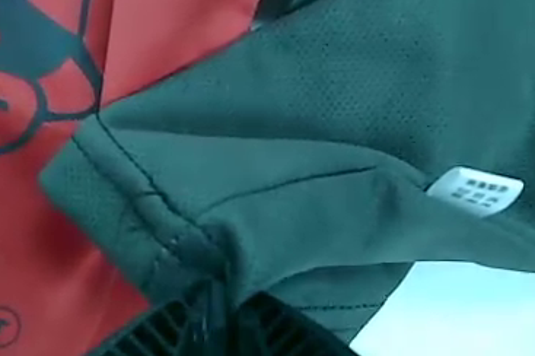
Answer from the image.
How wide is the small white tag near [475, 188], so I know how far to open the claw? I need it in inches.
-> 0.4 inches
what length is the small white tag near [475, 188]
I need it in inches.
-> 0.9 inches
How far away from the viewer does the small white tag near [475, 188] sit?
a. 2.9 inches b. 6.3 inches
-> b
